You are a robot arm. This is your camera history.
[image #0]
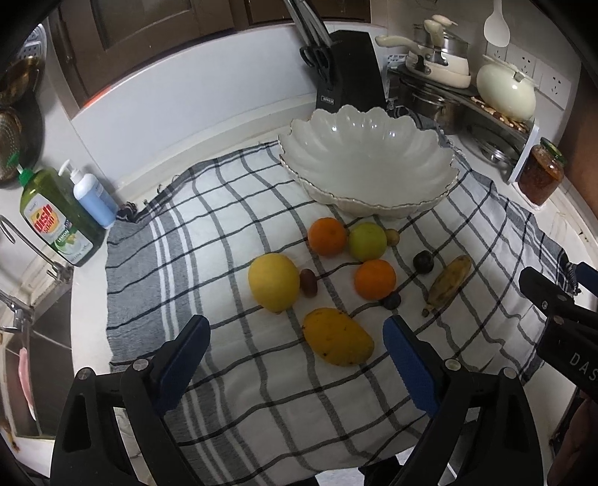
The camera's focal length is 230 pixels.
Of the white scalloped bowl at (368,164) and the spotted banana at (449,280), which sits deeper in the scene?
The white scalloped bowl.

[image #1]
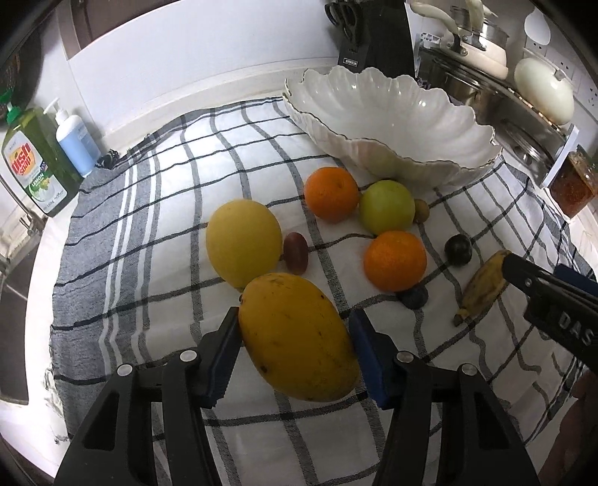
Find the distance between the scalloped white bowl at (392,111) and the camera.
29.5 centimeters.

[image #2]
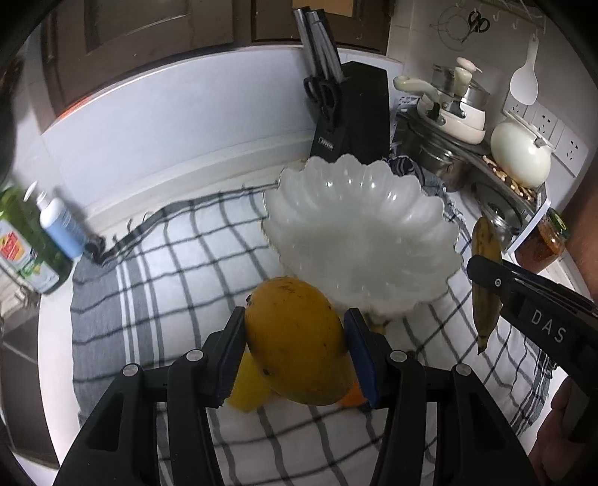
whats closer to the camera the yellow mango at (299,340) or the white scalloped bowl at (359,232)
The yellow mango.

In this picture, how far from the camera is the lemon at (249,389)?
18.3 centimeters.

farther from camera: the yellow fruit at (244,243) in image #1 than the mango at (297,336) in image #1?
Yes.

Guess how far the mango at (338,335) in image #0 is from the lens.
20.4 centimeters.

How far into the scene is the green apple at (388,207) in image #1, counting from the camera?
16.6 centimeters.

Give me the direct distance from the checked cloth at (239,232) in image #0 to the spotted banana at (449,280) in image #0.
28.9 centimeters.

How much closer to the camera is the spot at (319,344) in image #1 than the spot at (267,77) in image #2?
22.6 centimeters.

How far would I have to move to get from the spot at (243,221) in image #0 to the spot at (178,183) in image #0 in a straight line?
18.1 centimeters.

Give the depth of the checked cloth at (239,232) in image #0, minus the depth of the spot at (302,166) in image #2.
-14.3 centimeters.

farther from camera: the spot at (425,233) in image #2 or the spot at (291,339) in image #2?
The spot at (425,233) in image #2.

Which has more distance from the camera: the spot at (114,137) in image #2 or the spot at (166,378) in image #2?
The spot at (114,137) in image #2.

